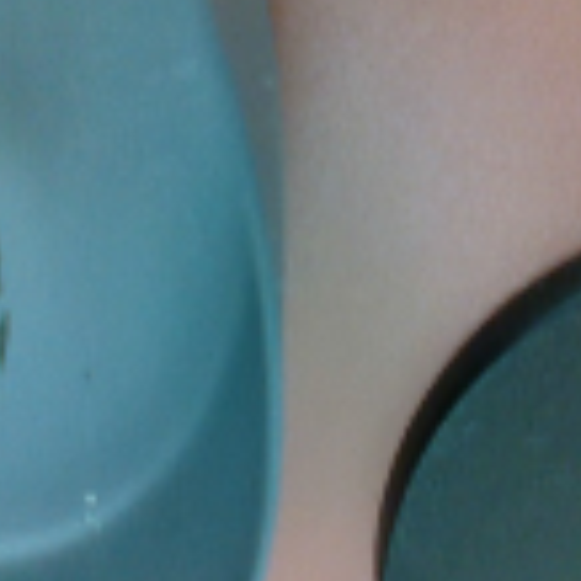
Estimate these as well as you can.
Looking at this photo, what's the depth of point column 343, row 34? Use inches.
Approximately 5.0 in.
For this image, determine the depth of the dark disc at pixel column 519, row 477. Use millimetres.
The camera is 153 mm from the dark disc at pixel column 519, row 477.
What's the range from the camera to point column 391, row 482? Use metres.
0.163 m.
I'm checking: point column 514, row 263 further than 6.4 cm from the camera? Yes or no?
Yes.
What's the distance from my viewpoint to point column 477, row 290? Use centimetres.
I'd estimate 14.5 cm.
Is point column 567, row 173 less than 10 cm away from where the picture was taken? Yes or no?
No.
